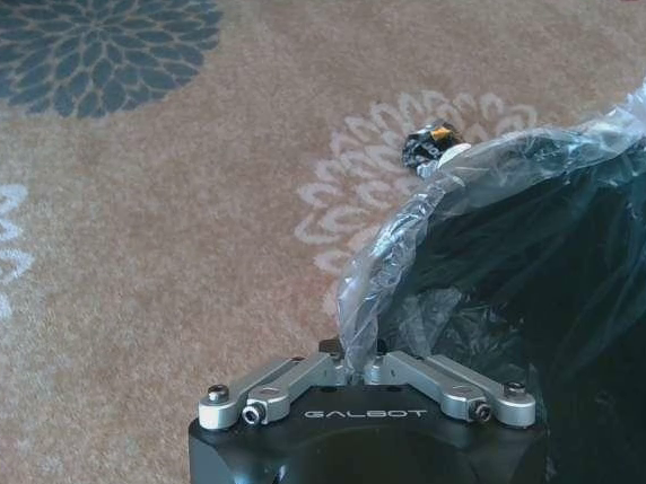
Measured in 3D, the distance from the point at (356, 56) to the point at (429, 59) is 11.7 cm.
Along the camera's viewing axis, the point at (262, 64) is 67.2 cm out.
The depth of the point at (141, 443) is 42.4 cm.
Of the point at (229, 362) and the point at (243, 63), the more distant from the viewpoint is the point at (243, 63).
The camera depth at the point at (429, 59) is 70.2 cm.
The point at (356, 56) appears at a camera distance of 69.2 cm.
The point at (17, 253) sits 50.6 cm from the camera.
Measured in 3D, the distance from the point at (243, 63) to the point at (262, 64) is 2.9 cm.
